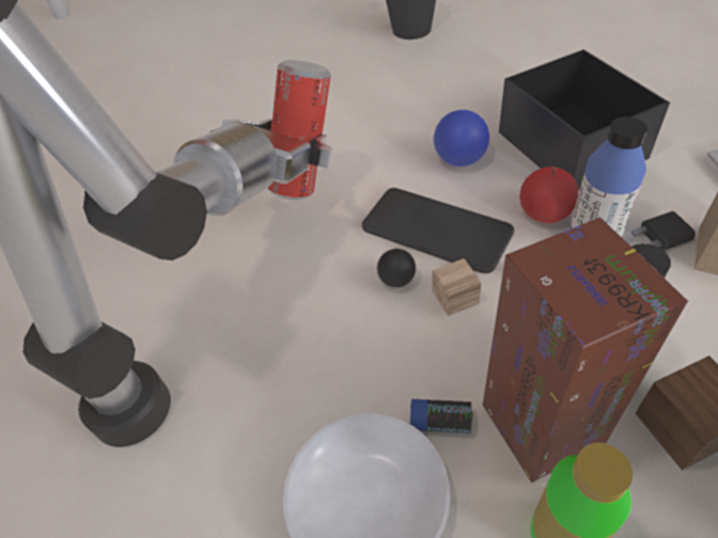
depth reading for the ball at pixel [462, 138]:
0.639 meters.
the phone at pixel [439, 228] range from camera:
0.613 meters.
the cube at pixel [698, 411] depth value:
0.407 meters.
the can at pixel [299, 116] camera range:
0.553 meters.
